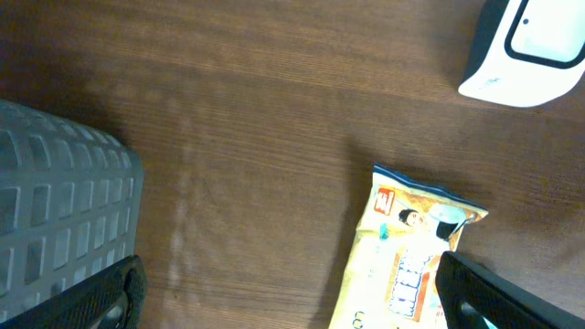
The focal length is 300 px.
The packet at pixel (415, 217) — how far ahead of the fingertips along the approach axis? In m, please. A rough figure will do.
0.18 metres

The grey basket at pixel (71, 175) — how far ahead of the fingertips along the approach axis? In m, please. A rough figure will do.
0.11 metres

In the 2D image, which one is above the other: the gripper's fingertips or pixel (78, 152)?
Pixel (78, 152)

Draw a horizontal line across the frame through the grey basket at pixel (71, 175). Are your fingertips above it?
No

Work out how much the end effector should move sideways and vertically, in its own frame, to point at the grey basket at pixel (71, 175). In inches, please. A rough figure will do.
Left: 6 inches / down: 1 inch

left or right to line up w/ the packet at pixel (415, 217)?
Right

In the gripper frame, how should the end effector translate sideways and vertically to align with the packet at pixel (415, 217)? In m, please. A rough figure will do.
Right: 0.13 metres / down: 0.11 metres

